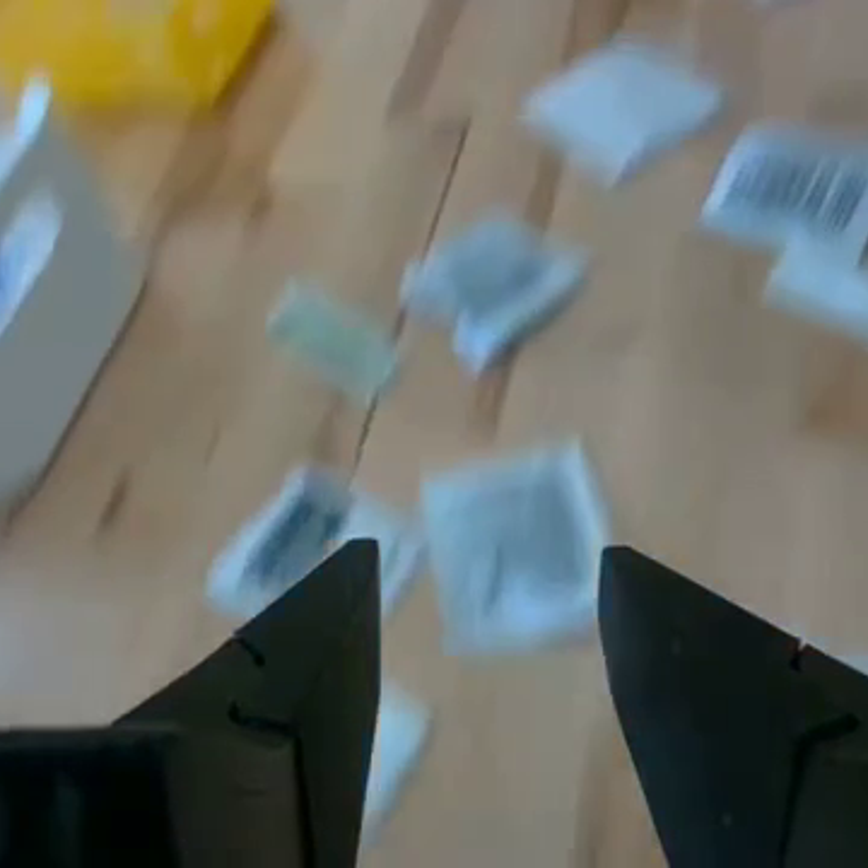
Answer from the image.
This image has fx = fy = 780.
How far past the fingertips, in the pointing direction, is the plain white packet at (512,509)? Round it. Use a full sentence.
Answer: For the fingertips to be even with the plain white packet at (512,509), the arm must advance 0.12 meters.
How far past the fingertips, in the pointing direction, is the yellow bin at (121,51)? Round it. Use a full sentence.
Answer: For the fingertips to be even with the yellow bin at (121,51), the arm must advance 0.30 meters.
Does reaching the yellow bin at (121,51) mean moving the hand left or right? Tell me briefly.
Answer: The yellow bin at (121,51) lies to the gripper's left.
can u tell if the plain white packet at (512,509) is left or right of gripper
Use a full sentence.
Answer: In the photo, the plain white packet at (512,509) is found to the right of the gripper.
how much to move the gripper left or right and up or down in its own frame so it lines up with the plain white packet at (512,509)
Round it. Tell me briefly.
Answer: Move 0.02 meters right and 0.04 meters down.
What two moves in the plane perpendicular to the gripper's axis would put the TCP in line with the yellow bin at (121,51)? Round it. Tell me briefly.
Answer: Shift 0.15 meters left and 0.10 meters up.
